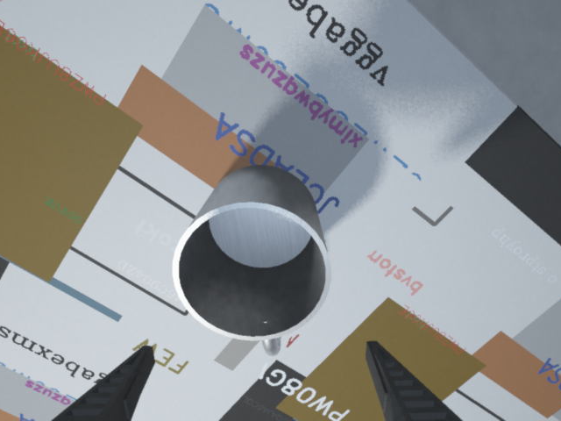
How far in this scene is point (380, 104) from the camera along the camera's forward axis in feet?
0.781

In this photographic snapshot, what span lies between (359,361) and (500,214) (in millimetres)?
177

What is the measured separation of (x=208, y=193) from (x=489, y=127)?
211 millimetres

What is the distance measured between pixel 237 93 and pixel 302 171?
2.84 inches

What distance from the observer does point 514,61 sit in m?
0.899

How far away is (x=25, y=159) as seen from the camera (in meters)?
0.255

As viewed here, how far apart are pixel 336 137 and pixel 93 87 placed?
0.565 ft

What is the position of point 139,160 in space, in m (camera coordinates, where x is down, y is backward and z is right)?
(-0.037, -0.254, -0.104)

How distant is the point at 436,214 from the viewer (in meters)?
0.266

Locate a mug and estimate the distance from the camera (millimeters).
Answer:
(254,258), 277 millimeters

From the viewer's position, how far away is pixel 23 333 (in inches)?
12.24

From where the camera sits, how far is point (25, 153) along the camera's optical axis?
0.832 ft

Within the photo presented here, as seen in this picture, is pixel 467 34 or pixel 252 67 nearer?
pixel 252 67

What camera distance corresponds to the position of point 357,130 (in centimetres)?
24.4

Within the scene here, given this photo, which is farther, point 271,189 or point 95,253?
point 95,253

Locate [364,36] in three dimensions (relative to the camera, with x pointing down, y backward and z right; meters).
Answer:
(-0.114, -0.223, 0.055)

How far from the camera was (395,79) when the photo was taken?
232 millimetres
